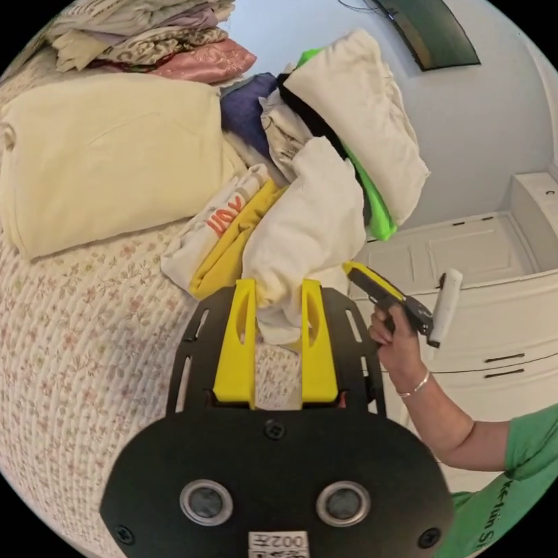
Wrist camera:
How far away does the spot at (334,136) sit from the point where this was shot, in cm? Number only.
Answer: 25.1
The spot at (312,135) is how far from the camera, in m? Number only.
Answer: 0.250
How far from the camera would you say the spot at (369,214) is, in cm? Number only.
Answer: 34.8
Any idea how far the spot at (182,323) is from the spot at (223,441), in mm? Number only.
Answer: 238
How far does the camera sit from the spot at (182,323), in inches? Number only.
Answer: 9.7
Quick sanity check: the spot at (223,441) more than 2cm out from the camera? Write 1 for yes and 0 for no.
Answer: 1
